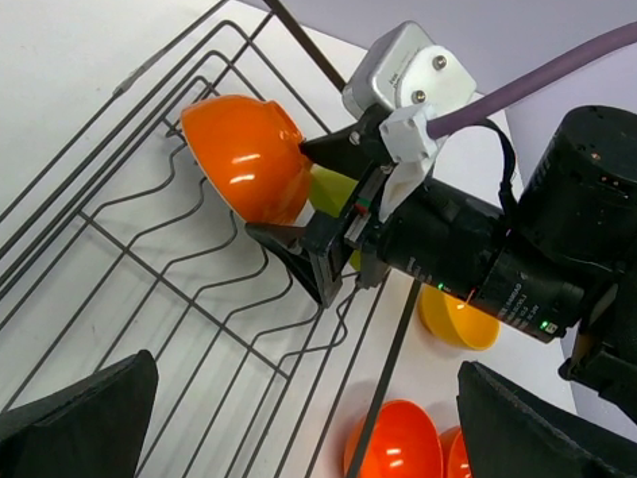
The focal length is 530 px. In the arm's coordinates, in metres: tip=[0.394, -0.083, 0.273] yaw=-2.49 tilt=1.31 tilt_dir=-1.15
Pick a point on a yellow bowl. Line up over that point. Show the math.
Yellow bowl: pixel (446, 324)
Where the gripper would land: (48, 434)
Error right in the image ~ 0.366 m
Error up in the image ~ 0.145 m
Image right, in the arm's axes = (cos(yaw), sin(yaw)) = (cos(-2.49), sin(-2.49)) = (-0.795, -0.606)
Image up, in the arm's axes = (-sin(yaw), cos(yaw)) = (0.606, -0.795)
Move = error right * image right + error up * image up = 0.366 * (-0.795, -0.606) + 0.145 * (0.606, -0.795) = (-0.203, -0.337) m
Goal = tip + move = (0.394, -0.083) + (-0.203, -0.337) = (0.191, -0.420) m
Distance to move = sqrt((-0.203)**2 + (-0.337)**2) = 0.393 m
Lined up to begin with (within 0.02 m)? 0.393 >= 0.02, so no
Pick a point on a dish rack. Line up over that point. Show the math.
Dish rack: pixel (128, 259)
Where the gripper would land: (48, 434)
Error right in the image ~ 0.032 m
Error up in the image ~ 0.129 m
Image right, in the arm's axes = (cos(yaw), sin(yaw)) = (cos(-2.49), sin(-2.49)) = (-0.795, -0.606)
Image up, in the arm's axes = (-sin(yaw), cos(yaw)) = (0.606, -0.795)
Move = error right * image right + error up * image up = 0.032 * (-0.795, -0.606) + 0.129 * (0.606, -0.795) = (0.053, -0.122) m
Goal = tip + move = (0.394, -0.083) + (0.053, -0.122) = (0.447, -0.205) m
Distance to move = sqrt(0.053**2 + (-0.122)**2) = 0.133 m
Lined up to begin with (within 0.02 m)? 0.133 >= 0.02, so no
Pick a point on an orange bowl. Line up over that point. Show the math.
Orange bowl: pixel (242, 138)
Where the gripper would land: (48, 434)
Error right in the image ~ 0.055 m
Error up in the image ~ 0.188 m
Image right, in the arm's axes = (cos(yaw), sin(yaw)) = (cos(-2.49), sin(-2.49)) = (-0.795, -0.606)
Image up, in the arm's axes = (-sin(yaw), cos(yaw)) = (0.606, -0.795)
Move = error right * image right + error up * image up = 0.055 * (-0.795, -0.606) + 0.188 * (0.606, -0.795) = (0.070, -0.183) m
Goal = tip + move = (0.394, -0.083) + (0.070, -0.183) = (0.464, -0.266) m
Distance to move = sqrt(0.070**2 + (-0.183)**2) = 0.196 m
Lined up to begin with (within 0.02 m)? 0.196 >= 0.02, so no
